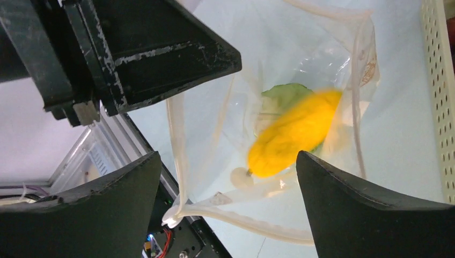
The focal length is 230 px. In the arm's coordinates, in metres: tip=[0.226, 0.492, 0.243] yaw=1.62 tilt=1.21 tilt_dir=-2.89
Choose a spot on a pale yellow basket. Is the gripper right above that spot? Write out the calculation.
Pale yellow basket: at (432, 24)
Spot straight below the gripper: (297, 178)
Gap right in the image ≈ 0.177 m
Gap up in the image ≈ 0.169 m
Image right, in the arm's axes = (cos(yaw), sin(yaw)) = (cos(1.62), sin(1.62)) = (-0.049, 0.999)
Image up, in the arm's axes = (-sin(yaw), cos(yaw)) = (-0.999, -0.049)
Move = gap right × image right + gap up × image up = 0.177 × (-0.049, 0.999) + 0.169 × (-0.999, -0.049) = (-0.178, 0.169) m
New position = tip + move = (0.226, 0.492) + (-0.178, 0.169) = (0.048, 0.661) m
Length of the move = √((-0.178)² + 0.169²) = 0.245 m
Lined up (within 0.02 m)? 0.245 ≥ 0.02, so no
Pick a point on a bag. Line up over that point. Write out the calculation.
Bag: at (303, 43)
Spot straight below the gripper: (297, 178)
Gap right in the image ≈ 0.029 m
Gap up in the image ≈ 0.217 m
Image right, in the arm's axes = (cos(yaw), sin(yaw)) = (cos(1.62), sin(1.62)) = (-0.049, 0.999)
Image up, in the arm's axes = (-sin(yaw), cos(yaw)) = (-0.999, -0.049)
Move = gap right × image right + gap up × image up = 0.029 × (-0.049, 0.999) + 0.217 × (-0.999, -0.049) = (-0.218, 0.018) m
New position = tip + move = (0.226, 0.492) + (-0.218, 0.018) = (0.008, 0.510) m
Length of the move = √((-0.218)² + 0.018²) = 0.219 m
Lined up already (within 0.02 m)? 0.219 ≥ 0.02, so no
